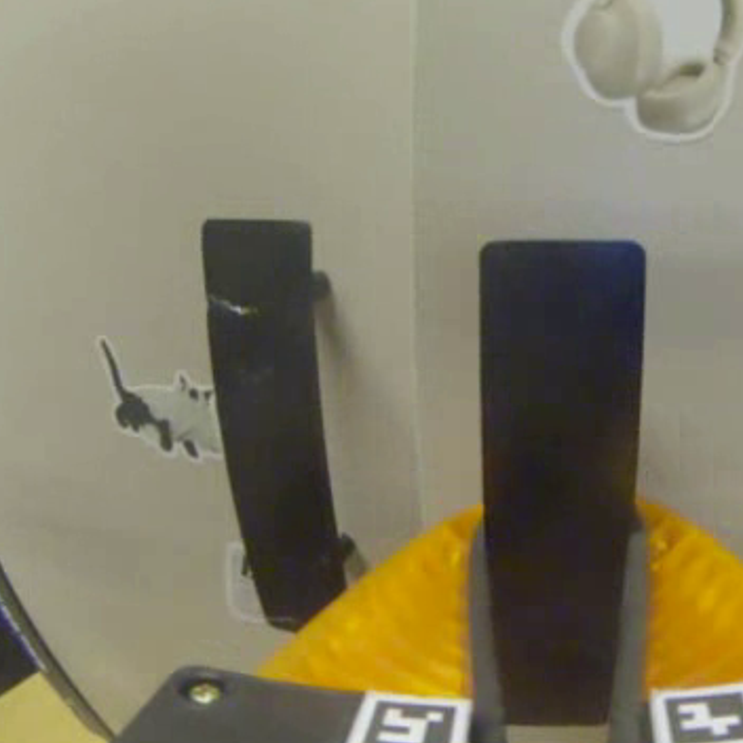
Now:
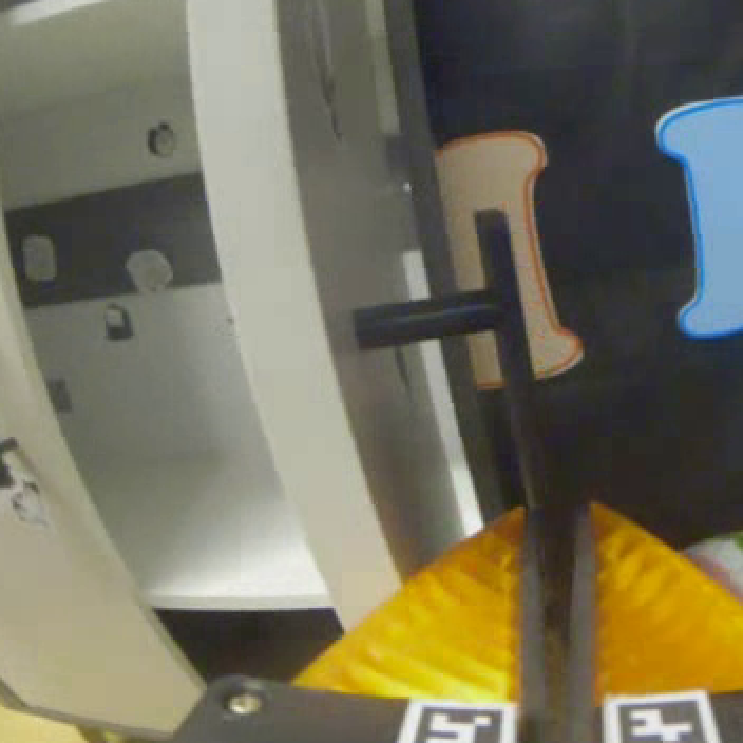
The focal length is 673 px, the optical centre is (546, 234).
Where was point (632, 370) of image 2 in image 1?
out of view
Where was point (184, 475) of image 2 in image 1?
hidden
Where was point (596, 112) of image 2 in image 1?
out of view
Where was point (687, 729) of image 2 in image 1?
on the gripper
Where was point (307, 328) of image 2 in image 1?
moved
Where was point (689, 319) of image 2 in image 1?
out of view
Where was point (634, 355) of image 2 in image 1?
out of view
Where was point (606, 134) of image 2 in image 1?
out of view
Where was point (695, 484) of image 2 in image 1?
out of view
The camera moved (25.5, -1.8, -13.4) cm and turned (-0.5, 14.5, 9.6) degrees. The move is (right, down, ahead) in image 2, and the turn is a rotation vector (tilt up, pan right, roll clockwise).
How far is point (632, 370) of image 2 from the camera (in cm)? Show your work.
In image 1: out of view, so can't triangulate
Depth: about 80.1 cm
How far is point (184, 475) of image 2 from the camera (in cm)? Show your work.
In image 1: hidden, so can't triangulate
Depth: about 55.4 cm
